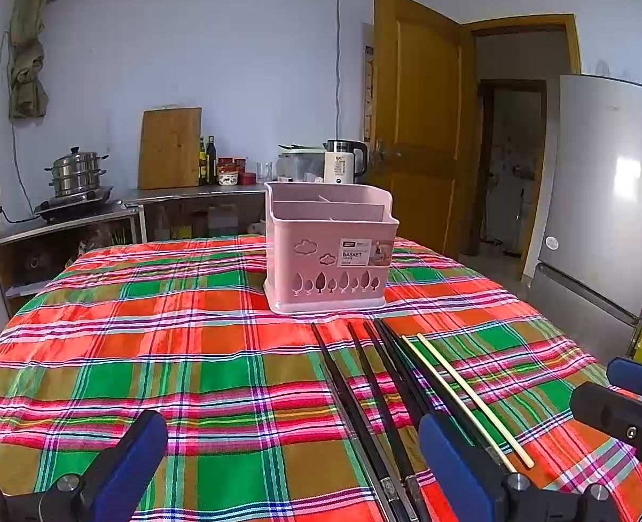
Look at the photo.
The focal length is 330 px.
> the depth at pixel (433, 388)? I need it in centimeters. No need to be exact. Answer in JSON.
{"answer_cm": 26}
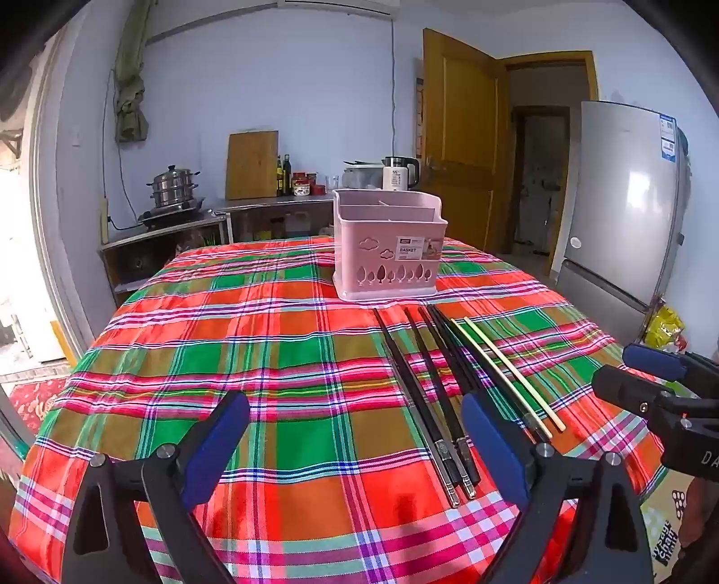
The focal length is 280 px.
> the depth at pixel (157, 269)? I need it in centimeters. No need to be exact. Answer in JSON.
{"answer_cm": 121}
